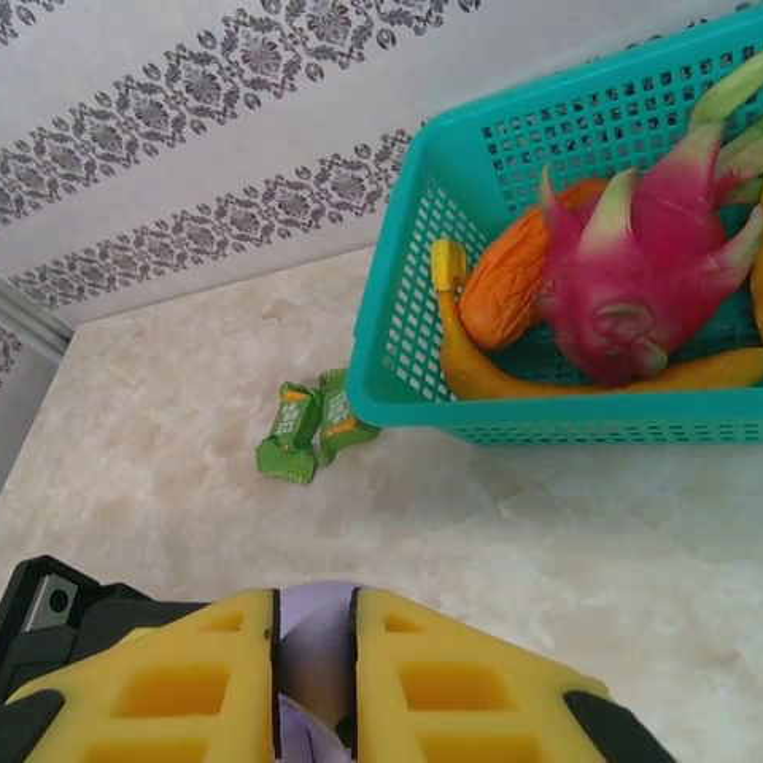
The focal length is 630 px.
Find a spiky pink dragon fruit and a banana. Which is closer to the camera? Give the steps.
Spiky pink dragon fruit: at (642, 263), depth ≈ 32.2 cm
Banana: at (474, 377), depth ≈ 40.5 cm
Depths: 32.2 < 40.5
Closer to the camera: spiky pink dragon fruit
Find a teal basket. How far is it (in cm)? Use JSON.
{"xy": [601, 118], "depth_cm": 42.5}
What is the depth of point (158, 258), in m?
0.698
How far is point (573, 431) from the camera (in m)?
0.352
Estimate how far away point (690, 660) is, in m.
0.305
